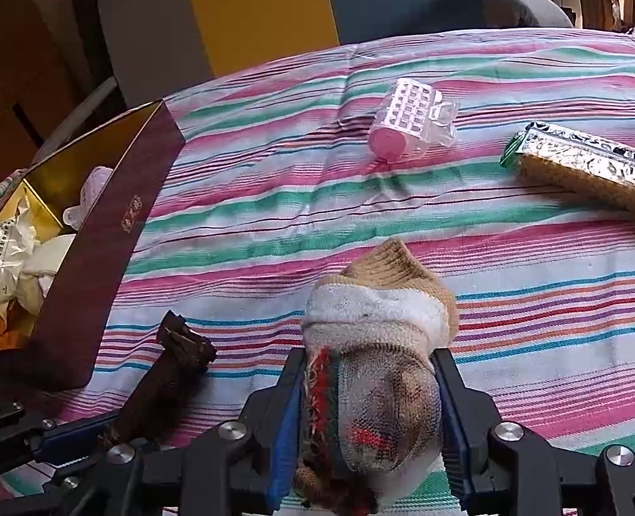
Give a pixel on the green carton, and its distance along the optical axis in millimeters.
No green carton in this image.
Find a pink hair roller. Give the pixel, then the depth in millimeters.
(407,122), 227 mm
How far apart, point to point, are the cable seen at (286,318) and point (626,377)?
Cable not found.
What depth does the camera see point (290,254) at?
217 mm.
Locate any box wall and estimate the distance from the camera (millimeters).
(122,227), 261 mm
